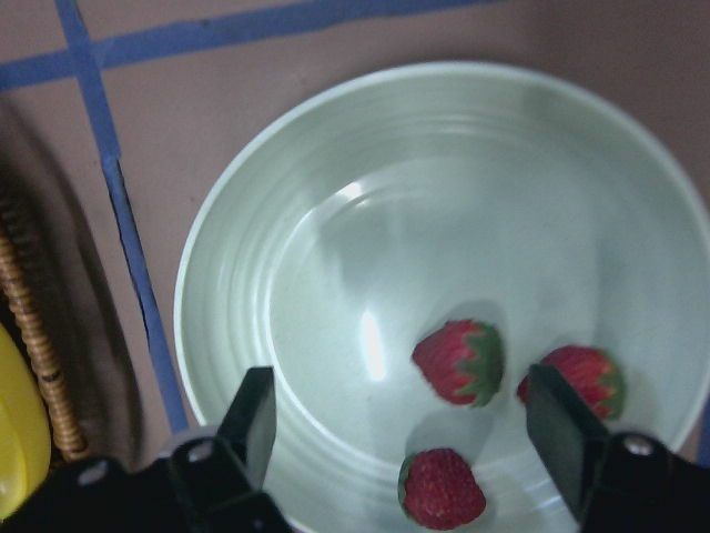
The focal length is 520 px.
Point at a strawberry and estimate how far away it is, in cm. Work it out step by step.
Location: (459, 358)
Edges: (442, 328), (491, 397)
Size in pixels = sqrt((491 - 442)^2 + (397 - 328)^2) = 85 px
True size ≈ 3.0 cm
Distance = focal length * true size / size in pixels = 520 * 3.0 / 85 = 18.4 cm
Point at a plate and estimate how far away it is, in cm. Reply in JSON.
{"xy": [427, 194], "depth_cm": 18.8}
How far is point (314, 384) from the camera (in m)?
0.223
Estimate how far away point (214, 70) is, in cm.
18.9
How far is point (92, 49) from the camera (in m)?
0.192
